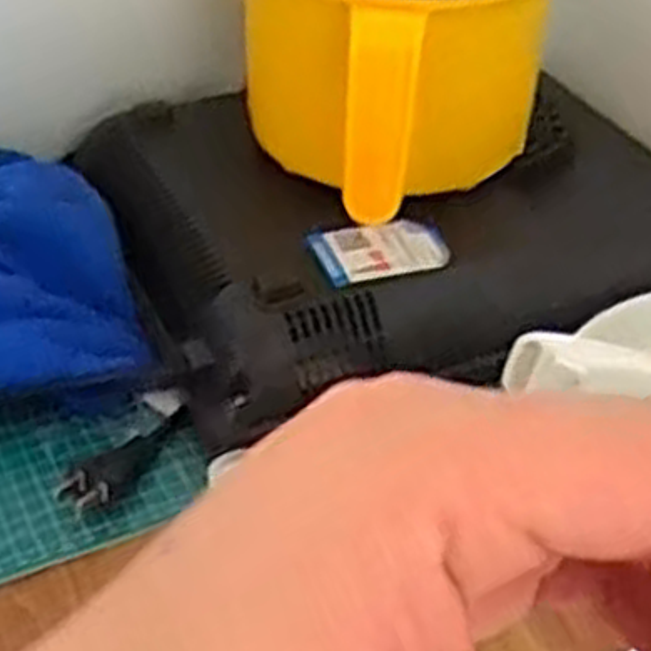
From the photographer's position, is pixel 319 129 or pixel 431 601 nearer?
pixel 431 601

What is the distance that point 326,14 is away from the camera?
0.57 metres

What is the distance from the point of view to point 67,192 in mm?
619

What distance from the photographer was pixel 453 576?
0.531ft

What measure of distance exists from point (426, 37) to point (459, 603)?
42.9 centimetres

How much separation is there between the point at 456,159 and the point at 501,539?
47.2cm

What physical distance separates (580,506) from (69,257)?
0.48m

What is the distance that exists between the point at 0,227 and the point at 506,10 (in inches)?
10.58

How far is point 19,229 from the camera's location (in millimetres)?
605

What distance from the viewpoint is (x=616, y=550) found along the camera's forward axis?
16.2cm

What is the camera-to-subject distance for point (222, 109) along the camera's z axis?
0.70m

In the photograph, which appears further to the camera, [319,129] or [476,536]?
[319,129]

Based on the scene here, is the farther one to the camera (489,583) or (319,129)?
(319,129)

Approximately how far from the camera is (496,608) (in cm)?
21.4

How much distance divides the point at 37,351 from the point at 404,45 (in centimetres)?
22.7

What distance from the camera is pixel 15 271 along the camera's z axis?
59.9 cm

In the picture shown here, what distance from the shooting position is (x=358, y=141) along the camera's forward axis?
575 mm

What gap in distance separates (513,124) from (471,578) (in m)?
0.49

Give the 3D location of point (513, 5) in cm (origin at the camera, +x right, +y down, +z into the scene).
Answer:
(9.0, -15.2, 57.3)

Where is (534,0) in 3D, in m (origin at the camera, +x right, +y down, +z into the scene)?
(0.102, -0.158, 0.586)

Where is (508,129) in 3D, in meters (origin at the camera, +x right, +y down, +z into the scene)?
(0.094, -0.101, 0.624)
